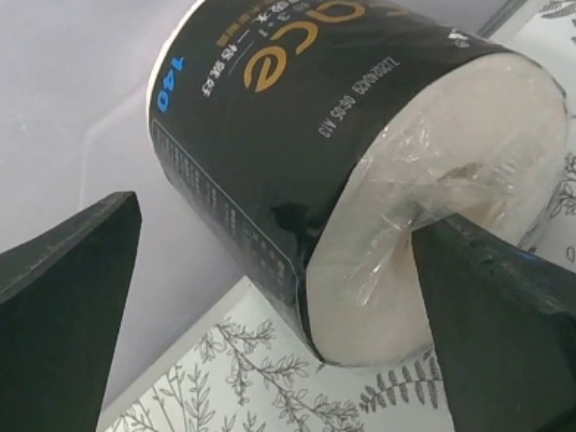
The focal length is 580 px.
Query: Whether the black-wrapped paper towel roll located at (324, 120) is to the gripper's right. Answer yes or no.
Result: yes
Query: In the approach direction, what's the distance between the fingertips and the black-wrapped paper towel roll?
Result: about 0.3 inches
